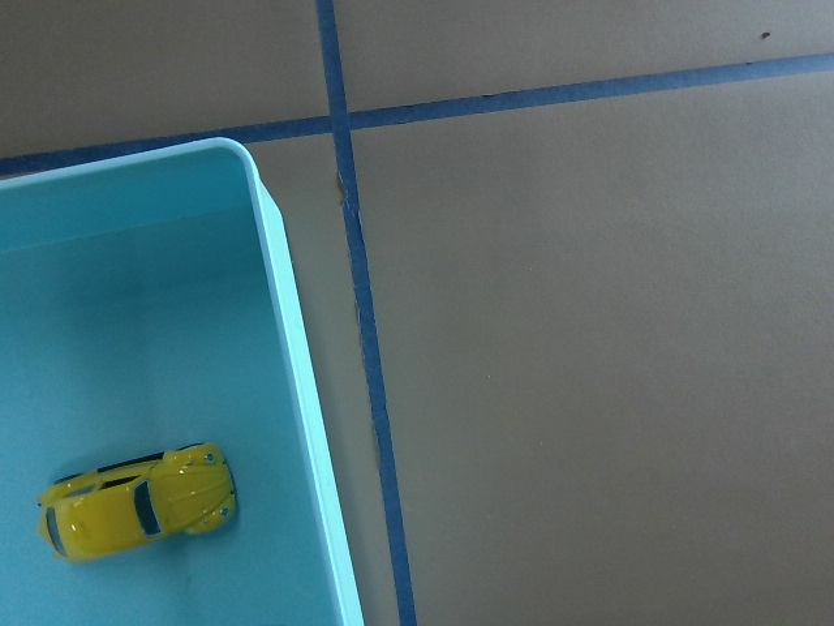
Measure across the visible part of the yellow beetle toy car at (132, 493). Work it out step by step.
Actual span ≈ 4.8 cm
Edges: (125, 462), (144, 543)
Span in pixels = sqrt((144 - 125)^2 + (543 - 462)^2) = 83 px
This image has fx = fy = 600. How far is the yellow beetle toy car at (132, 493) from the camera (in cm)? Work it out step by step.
Distance = focal length * actual span / span in pixels = 600 * 4.8 / 83 = 34.7 cm
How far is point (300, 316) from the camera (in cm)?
35.3
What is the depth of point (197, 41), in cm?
35.5
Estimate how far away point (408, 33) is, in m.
0.36
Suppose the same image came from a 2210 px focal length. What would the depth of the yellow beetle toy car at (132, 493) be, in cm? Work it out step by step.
Distance = focal length * actual span / span in pixels = 2210 * 4.8 / 83 = 127.8 cm
